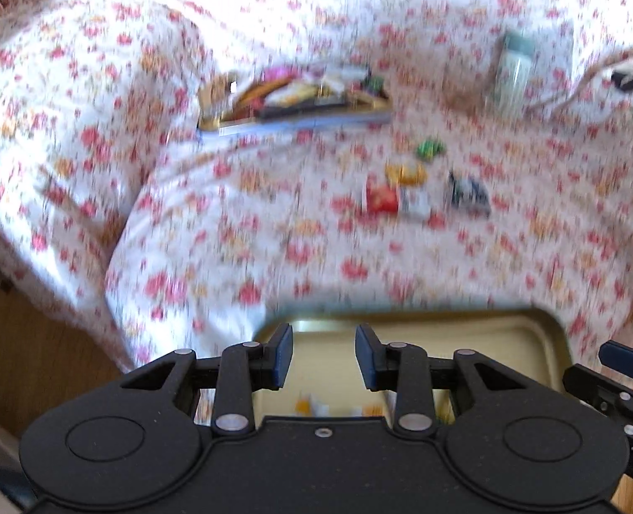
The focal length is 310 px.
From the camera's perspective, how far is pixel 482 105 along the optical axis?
47.0 cm

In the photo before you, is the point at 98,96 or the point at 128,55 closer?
the point at 98,96

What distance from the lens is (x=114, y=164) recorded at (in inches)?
13.25

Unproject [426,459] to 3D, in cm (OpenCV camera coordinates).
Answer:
(2.1, 3.9, 4.7)

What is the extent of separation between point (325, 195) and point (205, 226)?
143 mm

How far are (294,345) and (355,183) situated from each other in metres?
0.207

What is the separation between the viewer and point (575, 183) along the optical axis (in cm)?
37.8

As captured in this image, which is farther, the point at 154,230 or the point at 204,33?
the point at 204,33

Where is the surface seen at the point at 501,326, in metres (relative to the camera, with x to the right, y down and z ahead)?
(0.188, 0.071, 0.271)

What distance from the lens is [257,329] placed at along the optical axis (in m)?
0.260

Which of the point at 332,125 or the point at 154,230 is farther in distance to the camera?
the point at 332,125

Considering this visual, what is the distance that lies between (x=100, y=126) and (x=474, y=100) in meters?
0.605

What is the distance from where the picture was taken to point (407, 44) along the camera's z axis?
0.471m

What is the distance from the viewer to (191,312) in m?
0.275

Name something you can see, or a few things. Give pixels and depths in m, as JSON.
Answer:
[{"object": "pale green bottle", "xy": [515, 70], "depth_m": 0.406}, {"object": "orange pack", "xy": [405, 174], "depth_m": 0.357}, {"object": "white pack", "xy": [418, 203], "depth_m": 0.337}, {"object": "red pack", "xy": [380, 198], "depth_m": 0.338}, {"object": "green sweet", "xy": [430, 148], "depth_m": 0.395}, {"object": "dark pack", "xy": [468, 192], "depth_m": 0.324}]

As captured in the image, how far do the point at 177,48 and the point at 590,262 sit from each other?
701mm

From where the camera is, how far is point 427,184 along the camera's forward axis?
0.368 metres

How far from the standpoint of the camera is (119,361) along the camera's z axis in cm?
40.3
